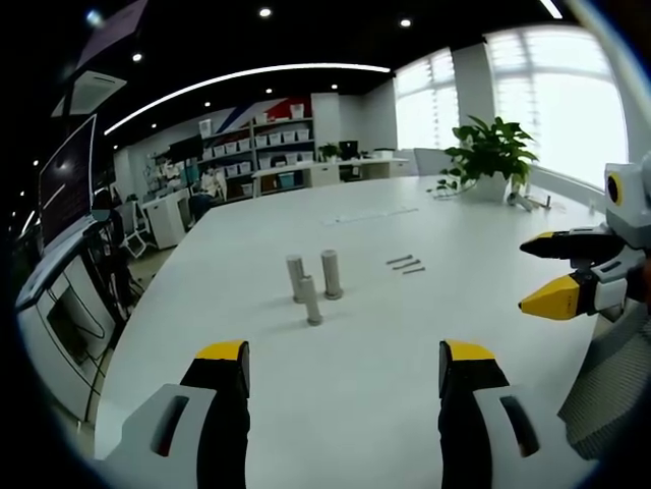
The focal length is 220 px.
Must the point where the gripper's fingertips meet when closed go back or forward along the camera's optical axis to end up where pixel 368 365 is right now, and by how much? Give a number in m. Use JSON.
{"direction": "forward", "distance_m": 0.073}

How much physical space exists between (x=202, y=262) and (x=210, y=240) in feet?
0.47

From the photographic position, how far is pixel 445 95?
96.71 inches

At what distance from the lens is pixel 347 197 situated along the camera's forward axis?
83.0cm

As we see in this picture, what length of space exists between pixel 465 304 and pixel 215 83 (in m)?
5.37

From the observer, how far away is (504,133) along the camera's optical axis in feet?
1.88

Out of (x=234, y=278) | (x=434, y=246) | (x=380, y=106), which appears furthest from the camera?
(x=380, y=106)

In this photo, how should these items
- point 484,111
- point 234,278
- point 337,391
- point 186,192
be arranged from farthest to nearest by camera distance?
1. point 186,192
2. point 484,111
3. point 234,278
4. point 337,391

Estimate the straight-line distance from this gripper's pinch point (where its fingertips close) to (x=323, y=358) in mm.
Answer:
101

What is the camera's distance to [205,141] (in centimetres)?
411.2

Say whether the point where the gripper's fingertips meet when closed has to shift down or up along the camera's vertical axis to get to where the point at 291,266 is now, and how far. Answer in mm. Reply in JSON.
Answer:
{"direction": "up", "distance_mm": 38}

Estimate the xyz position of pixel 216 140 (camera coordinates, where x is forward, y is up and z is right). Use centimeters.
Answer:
(419.7, 270.2, -303.3)

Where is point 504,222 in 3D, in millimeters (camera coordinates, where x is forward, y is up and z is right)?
(499, 80, 486)

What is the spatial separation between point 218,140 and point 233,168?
89.2 centimetres

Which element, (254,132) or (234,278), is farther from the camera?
(254,132)

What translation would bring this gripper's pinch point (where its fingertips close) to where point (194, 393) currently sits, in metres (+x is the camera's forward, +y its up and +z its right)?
(-0.066, 0.009, -0.053)

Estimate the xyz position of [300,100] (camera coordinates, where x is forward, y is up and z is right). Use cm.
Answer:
(456.0, 385.9, -99.8)

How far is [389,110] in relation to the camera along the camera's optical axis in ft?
13.10

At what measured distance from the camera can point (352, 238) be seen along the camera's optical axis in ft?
1.51

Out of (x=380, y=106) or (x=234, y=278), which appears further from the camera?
(x=380, y=106)

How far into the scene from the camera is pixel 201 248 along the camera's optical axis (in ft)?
1.61

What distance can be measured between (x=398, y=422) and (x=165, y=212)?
11.837 ft

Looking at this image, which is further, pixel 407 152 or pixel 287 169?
pixel 407 152

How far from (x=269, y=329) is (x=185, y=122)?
619.7cm

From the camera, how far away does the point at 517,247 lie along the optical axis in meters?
0.36

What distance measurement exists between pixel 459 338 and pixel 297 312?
0.657 ft

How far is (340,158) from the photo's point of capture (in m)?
3.53
